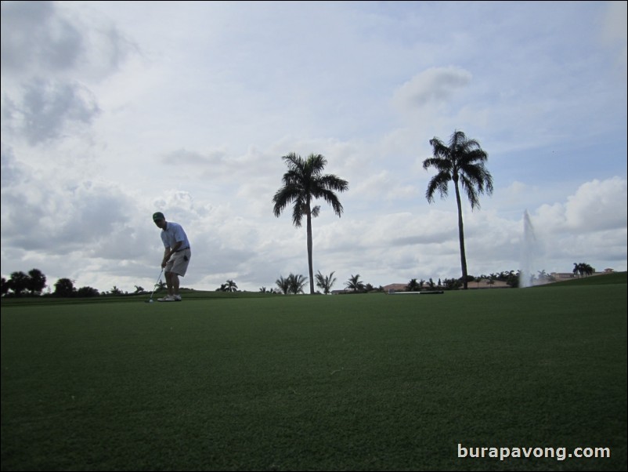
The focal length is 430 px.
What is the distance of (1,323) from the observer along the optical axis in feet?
11.4

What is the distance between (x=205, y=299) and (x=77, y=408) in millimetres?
8807

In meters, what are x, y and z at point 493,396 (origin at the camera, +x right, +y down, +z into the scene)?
(0.97, 0.86, 2.29)

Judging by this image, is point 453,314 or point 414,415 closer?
point 414,415

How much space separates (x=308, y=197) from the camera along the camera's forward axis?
98.5ft

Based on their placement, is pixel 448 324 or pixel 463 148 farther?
pixel 463 148

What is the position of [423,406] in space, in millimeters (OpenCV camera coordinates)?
(558, 870, 2176)

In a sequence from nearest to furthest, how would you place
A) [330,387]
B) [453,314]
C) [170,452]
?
[170,452] < [330,387] < [453,314]

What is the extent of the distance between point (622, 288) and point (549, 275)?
16440 millimetres

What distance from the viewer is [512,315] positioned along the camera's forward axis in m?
4.67

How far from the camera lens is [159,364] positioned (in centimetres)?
284

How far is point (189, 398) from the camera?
2.26m

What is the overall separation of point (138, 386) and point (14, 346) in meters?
1.30

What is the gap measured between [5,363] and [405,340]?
9.28ft

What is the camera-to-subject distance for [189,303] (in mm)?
7949

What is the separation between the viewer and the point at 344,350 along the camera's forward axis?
3225 millimetres

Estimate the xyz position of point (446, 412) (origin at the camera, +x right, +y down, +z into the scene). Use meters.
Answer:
(0.66, 0.88, 2.12)

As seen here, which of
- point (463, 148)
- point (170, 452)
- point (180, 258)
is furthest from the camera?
point (463, 148)

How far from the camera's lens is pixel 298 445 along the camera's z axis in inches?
72.9

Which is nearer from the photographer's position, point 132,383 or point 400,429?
point 400,429

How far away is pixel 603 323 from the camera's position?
155 inches

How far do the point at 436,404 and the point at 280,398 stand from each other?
81 cm

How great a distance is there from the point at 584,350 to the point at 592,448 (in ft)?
4.49
